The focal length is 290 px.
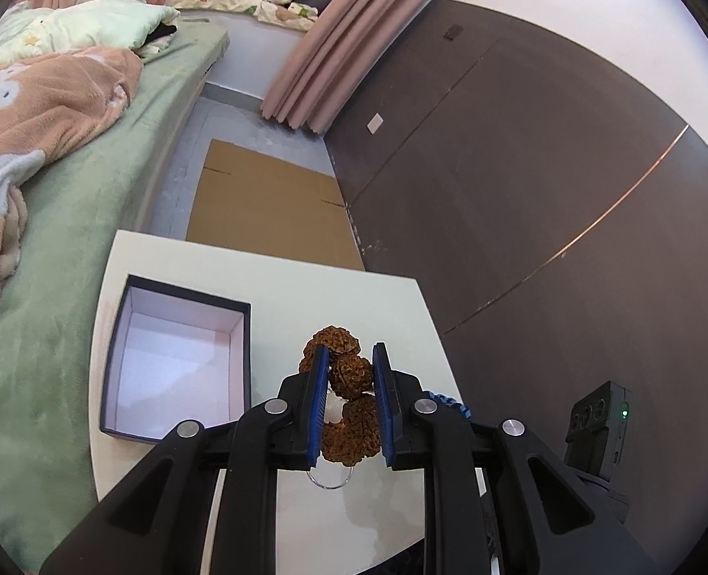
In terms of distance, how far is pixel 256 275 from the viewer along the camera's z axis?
0.315 m

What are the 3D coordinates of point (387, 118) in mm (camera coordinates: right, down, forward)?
(160, -791, 1191)

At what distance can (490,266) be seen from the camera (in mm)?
750

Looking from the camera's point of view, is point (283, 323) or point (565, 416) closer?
point (283, 323)

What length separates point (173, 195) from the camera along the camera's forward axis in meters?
0.821

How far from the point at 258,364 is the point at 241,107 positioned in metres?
1.685

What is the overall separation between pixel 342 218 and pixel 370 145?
0.389 m

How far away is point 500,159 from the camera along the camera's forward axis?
73.6cm

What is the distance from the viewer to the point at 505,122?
2.355 feet

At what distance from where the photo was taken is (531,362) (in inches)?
24.16

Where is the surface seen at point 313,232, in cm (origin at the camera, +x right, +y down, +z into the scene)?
(-16.0, -22.0, 113.1)

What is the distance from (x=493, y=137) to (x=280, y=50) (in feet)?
4.035

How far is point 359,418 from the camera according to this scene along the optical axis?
12.1 cm

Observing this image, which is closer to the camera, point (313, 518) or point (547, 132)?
point (313, 518)

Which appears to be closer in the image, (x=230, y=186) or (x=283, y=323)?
(x=283, y=323)

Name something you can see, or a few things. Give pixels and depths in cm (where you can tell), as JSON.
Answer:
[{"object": "white worktop", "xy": [300, 296], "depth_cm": 33.8}, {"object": "green cover", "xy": [88, 213]}, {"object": "box", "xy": [178, 363], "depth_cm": 21.1}]

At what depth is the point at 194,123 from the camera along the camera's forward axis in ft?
3.519

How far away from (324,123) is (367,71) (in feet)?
1.365
